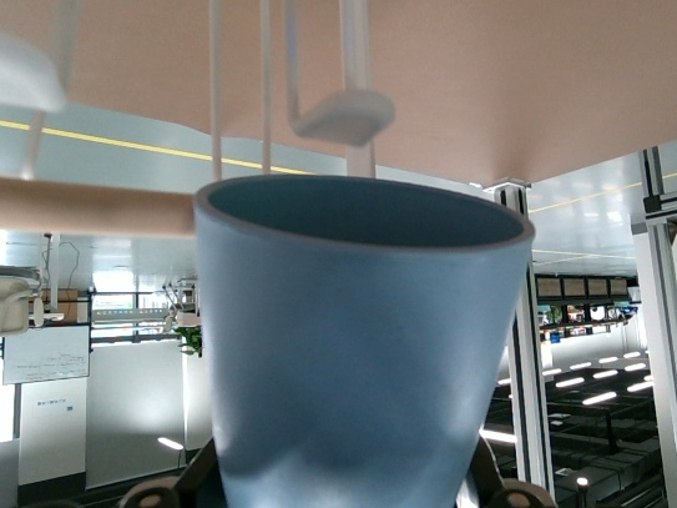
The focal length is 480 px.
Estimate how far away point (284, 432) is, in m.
0.097
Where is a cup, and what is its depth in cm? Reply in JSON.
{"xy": [358, 370], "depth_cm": 8.9}
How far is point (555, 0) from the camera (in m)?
0.319
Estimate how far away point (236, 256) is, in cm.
8.6
